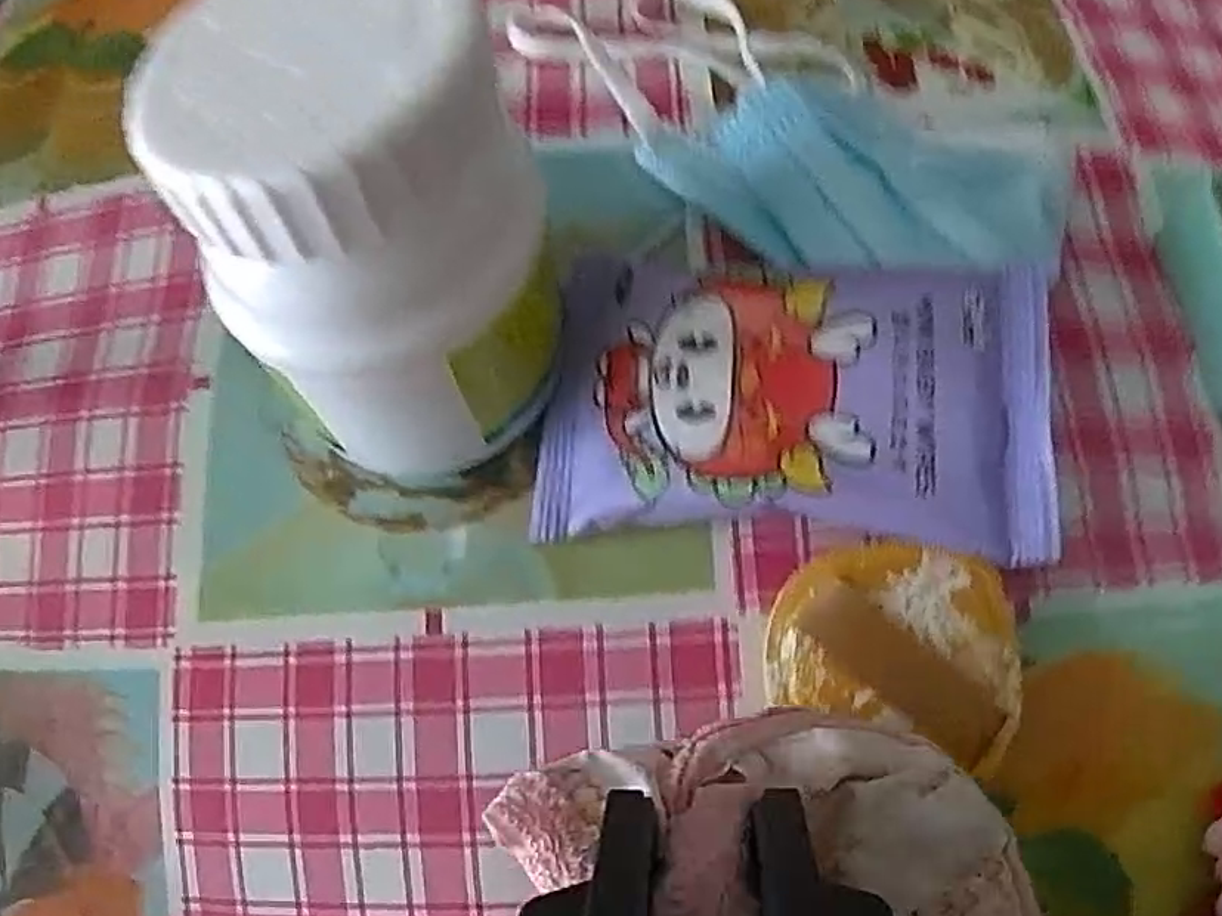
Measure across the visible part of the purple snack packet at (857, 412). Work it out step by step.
Actual size ≈ 9.9 cm
Edges: (552, 406), (1050, 417)
Apparent size = √((1050 - 552)² + (417 - 406)²) = 498 px
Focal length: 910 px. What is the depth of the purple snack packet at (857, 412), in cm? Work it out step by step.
Depth = focal length × actual size / apparent size = 910 × 9.9 / 498 = 18.1 cm
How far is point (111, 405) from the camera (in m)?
0.183
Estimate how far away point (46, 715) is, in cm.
16.8
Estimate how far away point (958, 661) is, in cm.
16.5
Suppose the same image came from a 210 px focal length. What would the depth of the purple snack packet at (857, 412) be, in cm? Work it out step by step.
Depth = focal length × actual size / apparent size = 210 × 9.9 / 498 = 4.2 cm
